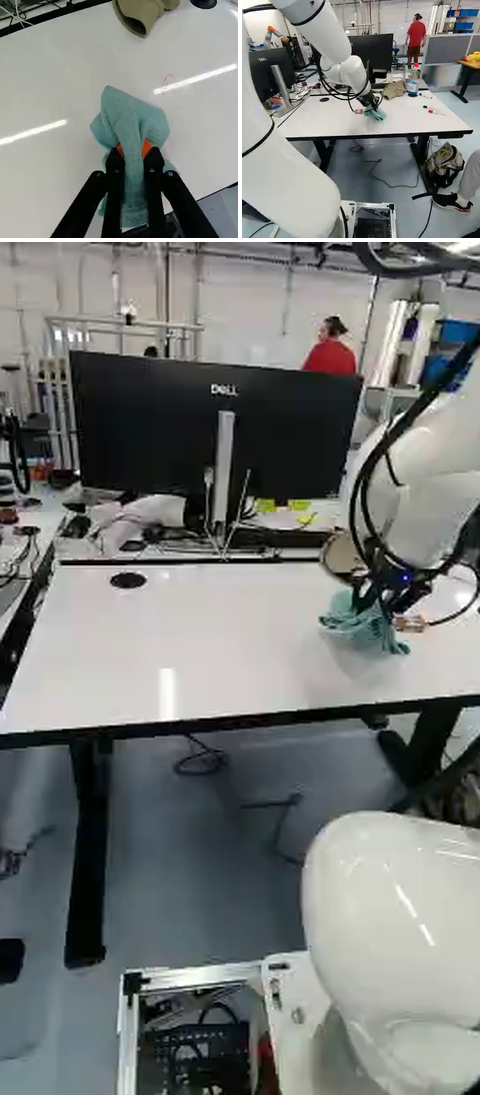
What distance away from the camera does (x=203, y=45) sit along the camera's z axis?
1.015 feet

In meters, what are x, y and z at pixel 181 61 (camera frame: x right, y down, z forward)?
(0.168, -0.154, 0.304)

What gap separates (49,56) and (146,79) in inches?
10.94

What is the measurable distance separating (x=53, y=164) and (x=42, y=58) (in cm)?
28.5

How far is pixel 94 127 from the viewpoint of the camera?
0.158 m

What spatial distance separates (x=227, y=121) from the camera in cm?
24.7

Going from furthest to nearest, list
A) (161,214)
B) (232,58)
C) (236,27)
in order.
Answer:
1. (236,27)
2. (232,58)
3. (161,214)

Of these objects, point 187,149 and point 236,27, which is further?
point 236,27

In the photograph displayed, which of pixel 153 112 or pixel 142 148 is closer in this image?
pixel 142 148

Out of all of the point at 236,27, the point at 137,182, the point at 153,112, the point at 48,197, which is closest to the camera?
the point at 137,182

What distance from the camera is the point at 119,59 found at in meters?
0.329

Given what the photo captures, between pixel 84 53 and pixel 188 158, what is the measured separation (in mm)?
379

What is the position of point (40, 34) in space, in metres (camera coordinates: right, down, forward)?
(-0.230, -0.248, 0.382)

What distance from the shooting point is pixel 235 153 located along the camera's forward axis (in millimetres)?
227

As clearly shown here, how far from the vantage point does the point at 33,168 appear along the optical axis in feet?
0.906

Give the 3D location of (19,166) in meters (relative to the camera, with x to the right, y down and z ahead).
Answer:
(-0.219, 0.106, 0.282)

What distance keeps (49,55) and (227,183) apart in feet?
1.771

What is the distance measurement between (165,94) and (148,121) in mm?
181

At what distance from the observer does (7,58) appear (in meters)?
0.372

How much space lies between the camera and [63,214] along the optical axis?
0.243 m

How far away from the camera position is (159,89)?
11.45 inches

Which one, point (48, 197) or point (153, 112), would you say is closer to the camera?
point (153, 112)

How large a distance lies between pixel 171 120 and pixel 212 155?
11.7 centimetres
